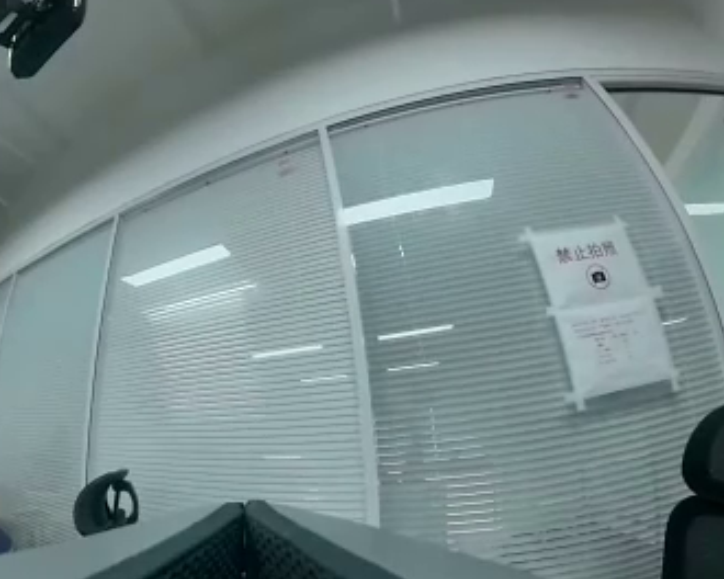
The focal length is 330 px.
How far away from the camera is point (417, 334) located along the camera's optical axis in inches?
35.99

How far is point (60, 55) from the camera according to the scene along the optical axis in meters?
1.443

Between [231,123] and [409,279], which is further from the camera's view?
[231,123]

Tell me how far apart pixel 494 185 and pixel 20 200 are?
325.6 centimetres

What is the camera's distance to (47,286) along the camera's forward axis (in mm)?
1311

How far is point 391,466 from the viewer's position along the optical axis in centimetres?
77.8

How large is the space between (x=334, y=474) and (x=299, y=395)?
235mm

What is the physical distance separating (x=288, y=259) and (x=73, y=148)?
2275 millimetres

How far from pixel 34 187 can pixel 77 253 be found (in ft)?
4.464

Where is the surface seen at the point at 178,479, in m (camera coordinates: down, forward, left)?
(0.589, 0.813, 0.539)

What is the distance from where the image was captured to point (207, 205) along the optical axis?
1.269 metres

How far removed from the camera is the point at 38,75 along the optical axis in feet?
4.781

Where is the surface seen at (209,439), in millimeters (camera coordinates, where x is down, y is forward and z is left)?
(452, 858, 440)

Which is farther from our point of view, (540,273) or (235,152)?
(235,152)

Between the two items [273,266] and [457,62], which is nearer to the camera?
[273,266]

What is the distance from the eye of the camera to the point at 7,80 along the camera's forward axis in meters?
1.347

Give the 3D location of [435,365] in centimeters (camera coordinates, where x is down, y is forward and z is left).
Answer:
(18.9, 87.4, -19.3)

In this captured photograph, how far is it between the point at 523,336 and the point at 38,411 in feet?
6.322

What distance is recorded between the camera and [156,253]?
1214mm

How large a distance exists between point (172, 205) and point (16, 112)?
6.536ft

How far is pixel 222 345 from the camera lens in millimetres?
986
